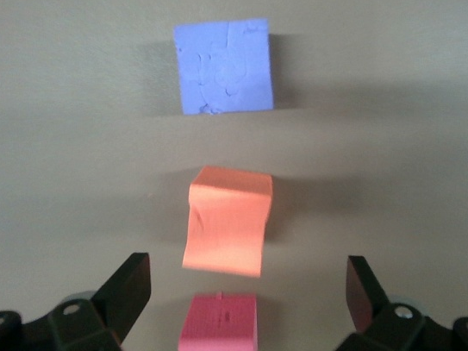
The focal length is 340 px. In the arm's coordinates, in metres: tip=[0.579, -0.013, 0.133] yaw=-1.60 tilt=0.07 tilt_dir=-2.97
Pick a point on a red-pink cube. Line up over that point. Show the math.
Red-pink cube: pixel (218, 325)
Going straight down, the gripper lands at: (254, 218)
Error right in the picture ~ -0.034 m
Error up in the picture ~ -0.103 m
Picture right, in the arm's axes = (cos(yaw), sin(yaw)) = (cos(-1.60), sin(-1.60)) = (-0.029, -1.000)
Picture up, in the arm's axes = (-sin(yaw), cos(yaw)) = (1.000, -0.029)
Move = error right * picture right + error up * picture up = -0.034 * (-0.029, -1.000) + (-0.103) * (1.000, -0.029) = (-0.102, 0.037) m
New position = tip + move = (0.579, -0.013) + (-0.102, 0.037) = (0.477, 0.024) m
Distance to move = sqrt((-0.102)**2 + 0.037**2) = 0.109 m
Lined up before the move (within 0.02 m)? 0.109 >= 0.02, so no
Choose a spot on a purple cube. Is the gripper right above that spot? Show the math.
Purple cube: pixel (224, 66)
Going straight down, the gripper lands at: (254, 218)
Error right in the picture ~ -0.017 m
Error up in the picture ~ 0.106 m
Picture right, in the arm's axes = (cos(yaw), sin(yaw)) = (cos(-1.60), sin(-1.60)) = (-0.029, -1.000)
Picture up, in the arm's axes = (-sin(yaw), cos(yaw)) = (1.000, -0.029)
Move = error right * picture right + error up * picture up = -0.017 * (-0.029, -1.000) + 0.106 * (1.000, -0.029) = (0.106, 0.014) m
New position = tip + move = (0.579, -0.013) + (0.106, 0.014) = (0.685, 0.001) m
Distance to move = sqrt(0.106**2 + 0.014**2) = 0.107 m
Lined up (within 0.02 m)? 0.107 >= 0.02, so no
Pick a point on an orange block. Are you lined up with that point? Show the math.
Orange block: pixel (227, 218)
Going straight down, the gripper lands at: (254, 218)
Error right in the picture ~ -0.020 m
Error up in the picture ~ 0.000 m
Picture right, in the arm's axes = (cos(yaw), sin(yaw)) = (cos(-1.60), sin(-1.60)) = (-0.029, -1.000)
Picture up, in the arm's axes = (-sin(yaw), cos(yaw)) = (1.000, -0.029)
Move = error right * picture right + error up * picture up = -0.020 * (-0.029, -1.000) + 0.000 * (1.000, -0.029) = (0.001, 0.020) m
New position = tip + move = (0.579, -0.013) + (0.001, 0.020) = (0.580, 0.007) m
Distance to move = sqrt(0.001**2 + 0.020**2) = 0.02002 m
Lined up (within 0.02 m)? 0.02002 >= 0.02, so no
